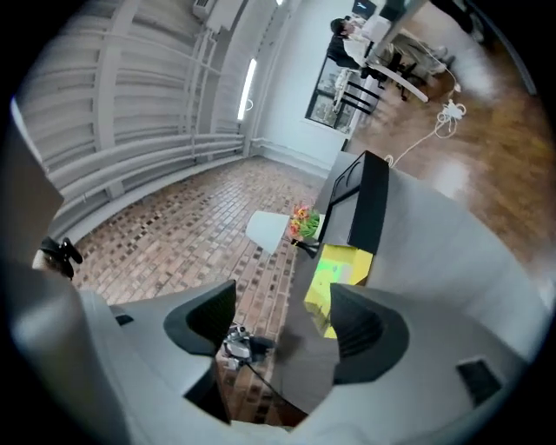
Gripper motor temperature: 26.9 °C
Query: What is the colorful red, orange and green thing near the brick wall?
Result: It looks like a bunch of flowers with green leaves.
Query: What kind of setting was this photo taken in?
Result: An indoor workspace
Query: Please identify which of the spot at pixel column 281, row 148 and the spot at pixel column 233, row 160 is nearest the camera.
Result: The spot at pixel column 233, row 160.
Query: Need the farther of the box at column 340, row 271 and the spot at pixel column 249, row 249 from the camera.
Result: The spot at pixel column 249, row 249.
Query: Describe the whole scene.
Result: A wide, tilted fisheye view shows a gripper's two dark-tipped fingers over a grey surface with a bright yellow box and a black container. Behind are a brick wall, a white wall with a window, and a ceiling with pipes and a bright light. A person in a light top sits at a desk in the background, and a white cable lies on the brown floor.
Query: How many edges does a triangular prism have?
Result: Nine edges
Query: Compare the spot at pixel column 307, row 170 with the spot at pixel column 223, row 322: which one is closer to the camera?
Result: The spot at pixel column 223, row 322.
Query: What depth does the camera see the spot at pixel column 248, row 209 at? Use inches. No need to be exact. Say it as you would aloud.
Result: Fifty-three inches.
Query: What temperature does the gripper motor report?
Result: The gripper motor reports 26.9 °C.
